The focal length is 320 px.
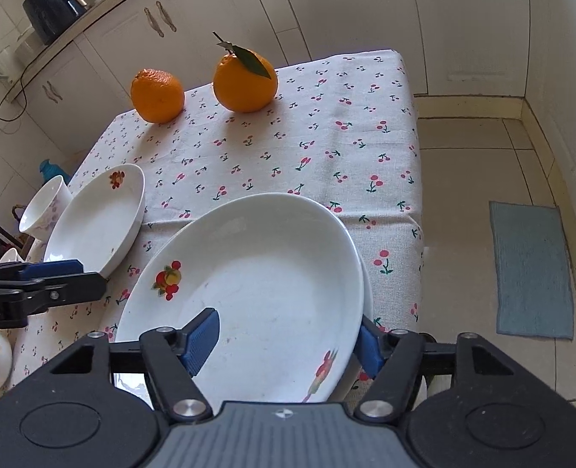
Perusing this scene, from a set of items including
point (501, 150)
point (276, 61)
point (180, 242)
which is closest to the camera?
point (180, 242)

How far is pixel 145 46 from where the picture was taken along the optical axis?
3.268ft

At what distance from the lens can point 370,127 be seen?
0.301 metres

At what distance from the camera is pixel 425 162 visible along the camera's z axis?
94.4cm

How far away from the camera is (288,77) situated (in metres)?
0.413

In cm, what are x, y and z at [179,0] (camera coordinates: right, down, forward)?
(-36.6, -80.5, 81.9)

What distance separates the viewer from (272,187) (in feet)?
0.963

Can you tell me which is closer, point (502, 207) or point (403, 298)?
point (403, 298)

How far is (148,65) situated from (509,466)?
1.415 meters

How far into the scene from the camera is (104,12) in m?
0.822

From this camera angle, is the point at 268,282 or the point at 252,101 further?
the point at 252,101

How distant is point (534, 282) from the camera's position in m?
0.620

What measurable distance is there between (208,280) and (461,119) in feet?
3.703

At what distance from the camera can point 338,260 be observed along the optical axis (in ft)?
0.566

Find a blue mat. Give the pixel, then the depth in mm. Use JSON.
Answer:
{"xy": [533, 275], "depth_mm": 630}

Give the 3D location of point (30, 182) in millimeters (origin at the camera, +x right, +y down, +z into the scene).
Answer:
(-1574, -334, 1446)

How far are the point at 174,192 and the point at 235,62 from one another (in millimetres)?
168

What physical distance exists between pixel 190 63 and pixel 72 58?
63.0 cm
